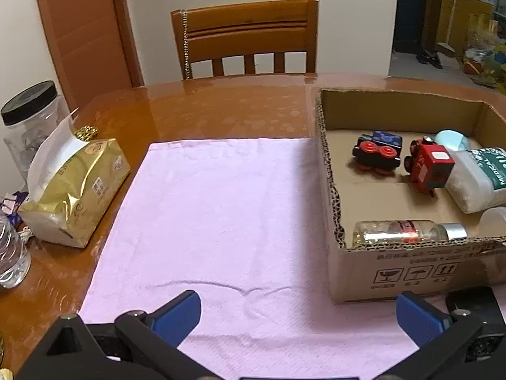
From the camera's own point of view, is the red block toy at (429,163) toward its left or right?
right
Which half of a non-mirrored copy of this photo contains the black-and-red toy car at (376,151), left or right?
right
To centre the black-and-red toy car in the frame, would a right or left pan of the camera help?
right
